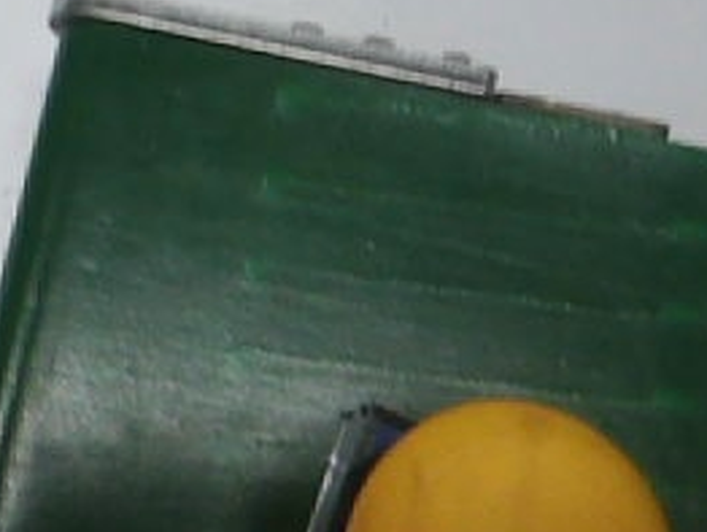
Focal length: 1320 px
Between the point at (638, 63) and the point at (451, 141), the nearer to the camera turns out to be the point at (451, 141).
